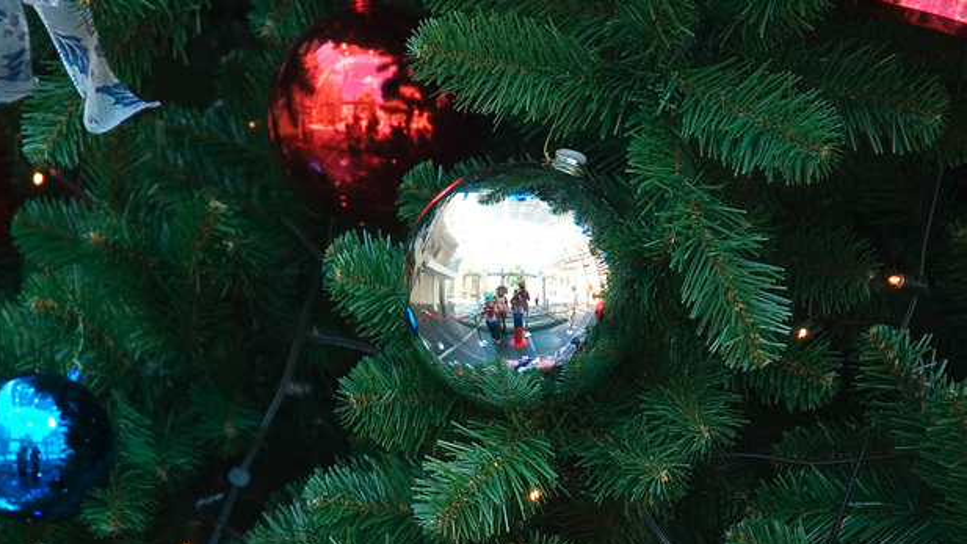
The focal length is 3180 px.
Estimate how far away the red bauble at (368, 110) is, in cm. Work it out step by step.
Endpoints: (287, 52), (395, 211)
Real size ≈ 12.6 cm
Size in the image = √((395 - 287)² + (211 - 52)²) = 192 px
Distance from the camera = focal length × real size / size in the image = 3180 × 12.6 / 192 = 208.7 cm
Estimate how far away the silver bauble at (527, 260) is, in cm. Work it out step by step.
Endpoints: (514, 162), (515, 374)
Real size ≈ 13.0 cm
Size in the image = √((515 - 514)² + (374 - 162)²) = 212 px
Distance from the camera = focal length × real size / size in the image = 3180 × 13.0 / 212 = 195.0 cm
